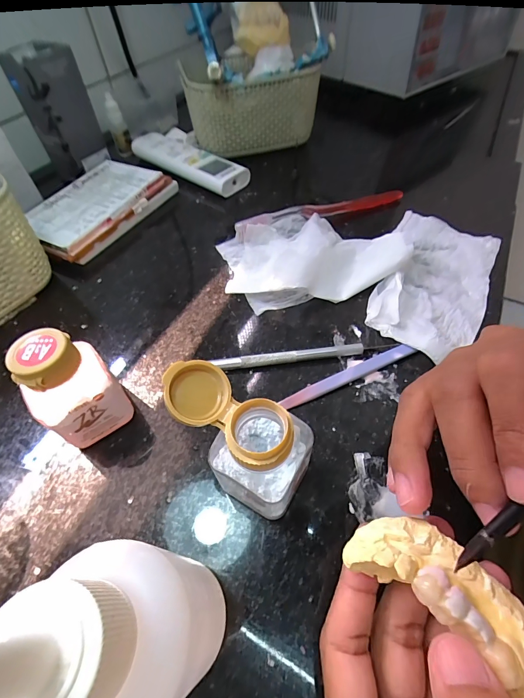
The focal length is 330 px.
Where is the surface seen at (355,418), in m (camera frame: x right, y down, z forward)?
(0.060, 0.045, 0.210)

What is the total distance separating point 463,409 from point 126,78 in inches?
27.88

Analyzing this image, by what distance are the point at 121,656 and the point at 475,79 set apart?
0.90 meters

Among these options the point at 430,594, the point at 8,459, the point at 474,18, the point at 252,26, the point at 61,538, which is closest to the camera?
the point at 430,594

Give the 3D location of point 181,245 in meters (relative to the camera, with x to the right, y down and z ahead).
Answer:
(-0.080, -0.103, 0.327)

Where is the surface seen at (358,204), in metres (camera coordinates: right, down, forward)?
(0.101, -0.151, 0.341)

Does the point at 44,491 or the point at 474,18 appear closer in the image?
the point at 44,491

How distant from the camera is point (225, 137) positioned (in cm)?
40.9

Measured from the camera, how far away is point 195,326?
0.26m

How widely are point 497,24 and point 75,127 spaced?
703 millimetres

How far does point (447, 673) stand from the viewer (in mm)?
96

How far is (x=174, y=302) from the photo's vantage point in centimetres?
28.1

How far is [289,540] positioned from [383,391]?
0.11 m

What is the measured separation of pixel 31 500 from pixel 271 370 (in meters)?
0.16

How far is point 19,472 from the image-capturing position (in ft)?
0.65

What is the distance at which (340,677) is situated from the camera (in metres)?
0.12

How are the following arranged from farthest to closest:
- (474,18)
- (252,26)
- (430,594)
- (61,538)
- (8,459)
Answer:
(474,18)
(252,26)
(8,459)
(61,538)
(430,594)

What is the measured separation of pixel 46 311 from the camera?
27.8 centimetres

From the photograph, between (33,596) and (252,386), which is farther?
(252,386)

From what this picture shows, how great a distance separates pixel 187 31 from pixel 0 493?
0.56m

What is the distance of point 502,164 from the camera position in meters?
0.83

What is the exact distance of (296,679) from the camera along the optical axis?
140mm

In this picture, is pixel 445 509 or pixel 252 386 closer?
pixel 445 509
